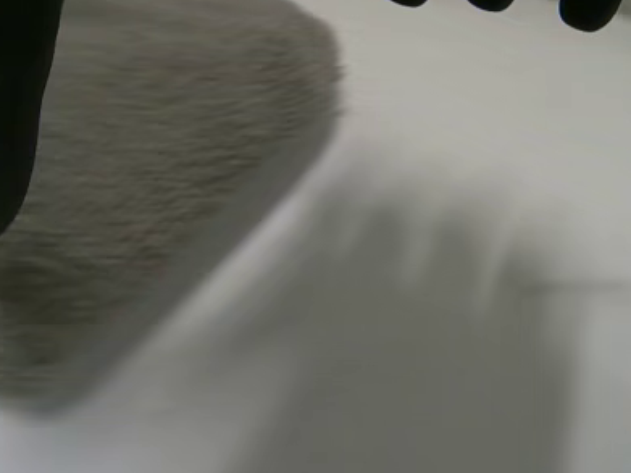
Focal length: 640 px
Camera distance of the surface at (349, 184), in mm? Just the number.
240
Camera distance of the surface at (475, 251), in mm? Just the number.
216
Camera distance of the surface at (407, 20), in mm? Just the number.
456
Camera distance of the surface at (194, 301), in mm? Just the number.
177
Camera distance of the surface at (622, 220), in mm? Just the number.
247
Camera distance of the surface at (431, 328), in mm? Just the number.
180
